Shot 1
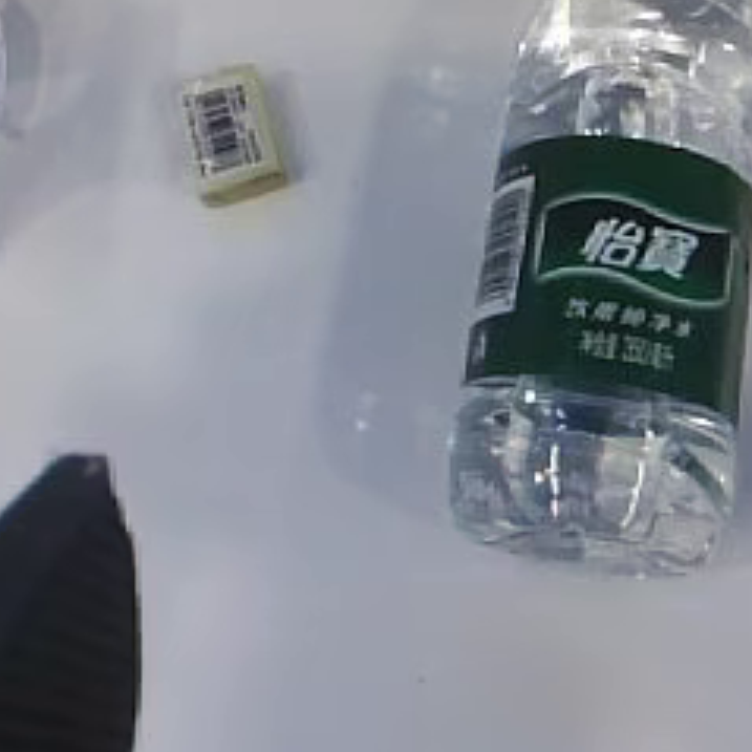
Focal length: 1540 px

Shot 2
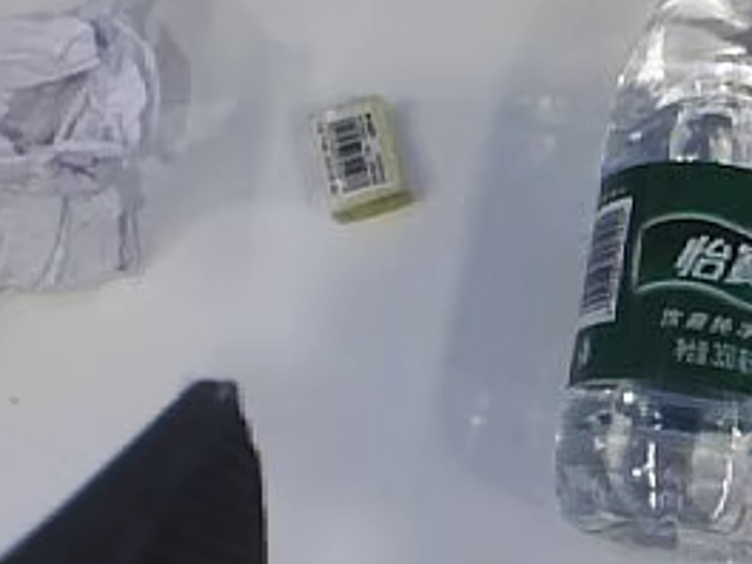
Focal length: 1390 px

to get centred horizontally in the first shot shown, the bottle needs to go left.
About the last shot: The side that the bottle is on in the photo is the right.
